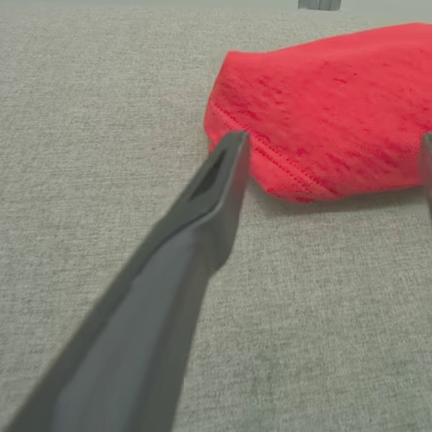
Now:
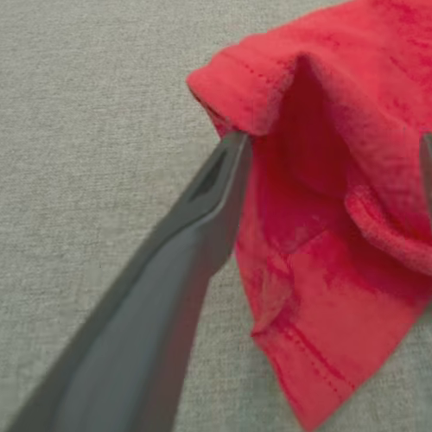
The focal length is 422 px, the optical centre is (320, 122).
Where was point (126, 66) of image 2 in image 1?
out of view
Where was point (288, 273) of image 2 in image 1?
hidden
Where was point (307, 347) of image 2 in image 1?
hidden
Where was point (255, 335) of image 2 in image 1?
hidden
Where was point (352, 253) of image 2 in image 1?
hidden
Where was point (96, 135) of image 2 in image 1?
out of view
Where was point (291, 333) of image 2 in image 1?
hidden
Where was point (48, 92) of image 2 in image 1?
out of view
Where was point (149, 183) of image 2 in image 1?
out of view
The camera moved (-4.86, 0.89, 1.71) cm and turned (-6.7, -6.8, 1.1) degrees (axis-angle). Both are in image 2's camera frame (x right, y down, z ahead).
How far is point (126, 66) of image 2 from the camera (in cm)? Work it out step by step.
In image 1: out of view, so can't triangulate
Estimated depth ≈ 22.6 cm
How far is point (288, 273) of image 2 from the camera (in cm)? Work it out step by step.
In image 1: hidden, so can't triangulate
Estimated depth ≈ 14.5 cm
